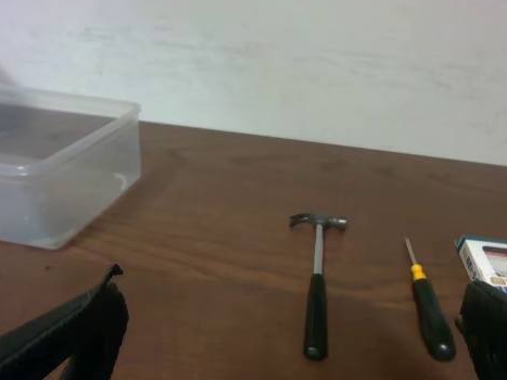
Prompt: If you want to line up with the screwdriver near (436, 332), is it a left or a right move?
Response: right

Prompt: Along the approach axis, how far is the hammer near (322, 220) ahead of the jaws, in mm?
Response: 283

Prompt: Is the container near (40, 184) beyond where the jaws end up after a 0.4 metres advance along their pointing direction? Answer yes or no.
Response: No.

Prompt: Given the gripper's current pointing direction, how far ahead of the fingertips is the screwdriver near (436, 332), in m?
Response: 0.135

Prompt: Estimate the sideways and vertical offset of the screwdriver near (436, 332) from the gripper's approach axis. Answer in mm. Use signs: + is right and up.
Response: 117, -155

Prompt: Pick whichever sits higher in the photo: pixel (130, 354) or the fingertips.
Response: The fingertips.

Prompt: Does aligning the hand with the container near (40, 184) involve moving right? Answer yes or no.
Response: No.

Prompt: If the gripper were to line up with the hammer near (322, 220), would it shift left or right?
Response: right

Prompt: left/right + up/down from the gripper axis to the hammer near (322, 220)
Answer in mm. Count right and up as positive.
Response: 36, -139

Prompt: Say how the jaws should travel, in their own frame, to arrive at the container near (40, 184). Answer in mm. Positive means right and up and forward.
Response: -216, -54, 200

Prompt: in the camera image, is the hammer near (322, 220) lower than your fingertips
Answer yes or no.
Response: No.

